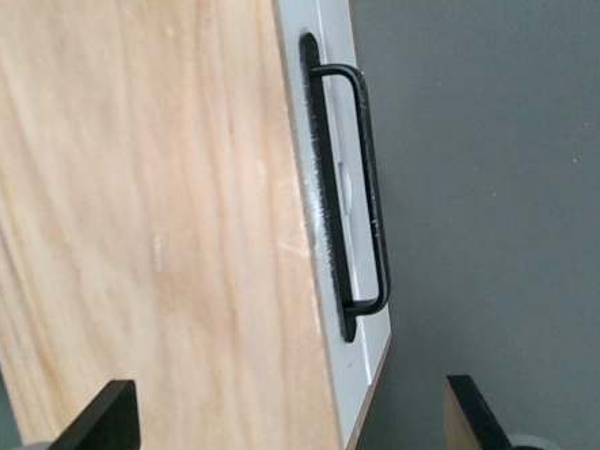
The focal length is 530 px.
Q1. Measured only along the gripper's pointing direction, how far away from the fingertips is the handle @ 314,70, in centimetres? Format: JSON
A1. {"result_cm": 17.2}

